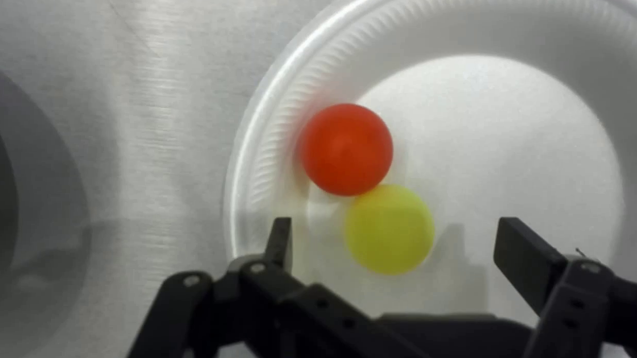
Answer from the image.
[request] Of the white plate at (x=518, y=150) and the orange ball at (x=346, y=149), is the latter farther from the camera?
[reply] no
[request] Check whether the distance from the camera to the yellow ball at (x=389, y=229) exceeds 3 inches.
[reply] yes
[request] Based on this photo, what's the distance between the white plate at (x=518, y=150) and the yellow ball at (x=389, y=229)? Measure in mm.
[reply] around 75 millimetres
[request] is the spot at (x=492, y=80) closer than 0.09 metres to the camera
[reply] no
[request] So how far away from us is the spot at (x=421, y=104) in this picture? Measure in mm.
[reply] around 178 millimetres
